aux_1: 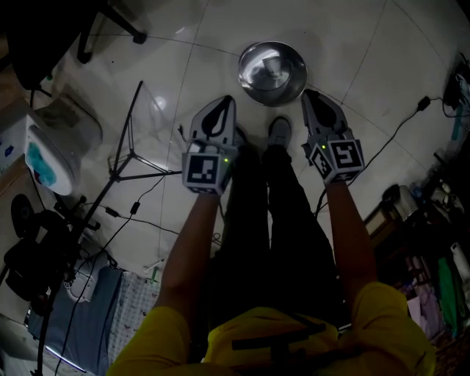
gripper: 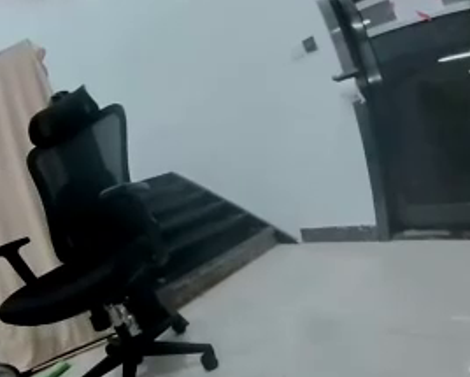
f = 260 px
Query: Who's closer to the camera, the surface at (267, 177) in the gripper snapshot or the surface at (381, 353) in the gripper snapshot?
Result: I'd say the surface at (381, 353) in the gripper snapshot.
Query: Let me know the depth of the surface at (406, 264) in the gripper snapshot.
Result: About 1.22 meters from the camera.
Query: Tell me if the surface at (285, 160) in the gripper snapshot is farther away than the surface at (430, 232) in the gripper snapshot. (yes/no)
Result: Yes.
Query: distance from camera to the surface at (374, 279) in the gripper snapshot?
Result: The depth is 1.16 meters.
